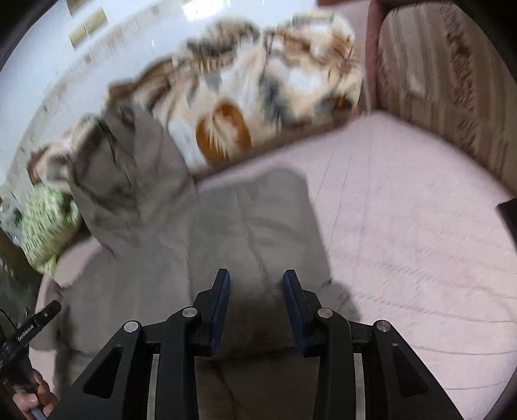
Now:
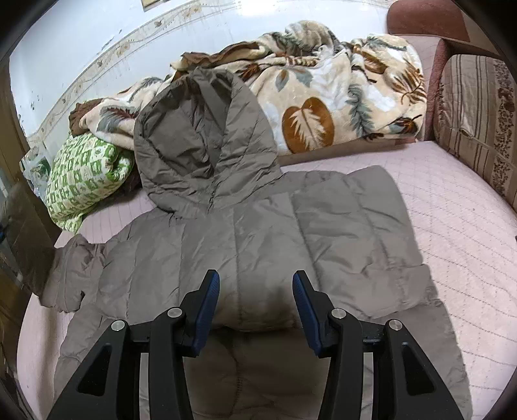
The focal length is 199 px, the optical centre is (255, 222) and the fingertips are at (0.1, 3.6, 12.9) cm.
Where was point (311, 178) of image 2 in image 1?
[217, 194]
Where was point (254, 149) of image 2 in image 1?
[163, 176]
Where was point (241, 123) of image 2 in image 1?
[147, 154]
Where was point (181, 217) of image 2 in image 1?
[119, 255]
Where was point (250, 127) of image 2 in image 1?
[155, 156]
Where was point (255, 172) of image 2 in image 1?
[166, 198]
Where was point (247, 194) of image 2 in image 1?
[161, 222]
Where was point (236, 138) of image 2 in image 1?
[145, 169]
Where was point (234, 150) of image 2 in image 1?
[145, 181]
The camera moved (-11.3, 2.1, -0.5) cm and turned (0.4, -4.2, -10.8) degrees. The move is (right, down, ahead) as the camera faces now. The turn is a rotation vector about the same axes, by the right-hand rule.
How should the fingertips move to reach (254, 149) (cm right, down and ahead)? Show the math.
Match in image 1: (163, 176)
Lens distortion: too large to triangulate
Depth by eye ≈ 31.6 cm
Right of the camera ≈ -0.1 cm
Down from the camera ≈ -12.2 cm
Offset = (right, down, depth) - fingertips = (-0.1, -12.2, 31.6) - (0.1, 3.6, 12.9) = (-0.2, -15.8, 18.7) cm
If I closed now, would that point be between the fingertips? no
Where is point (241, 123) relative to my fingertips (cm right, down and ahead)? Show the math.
Match in image 1: (147, 154)
Lens distortion: too large to triangulate
Depth by eye ≈ 30.3 cm
Right of the camera ≈ -2.3 cm
Down from the camera ≈ -16.7 cm
Offset = (right, down, depth) - fingertips = (-2.3, -16.7, 30.3) - (0.1, 3.6, 12.9) = (-2.4, -20.3, 17.4) cm
If I closed now, would that point be between the fingertips? no
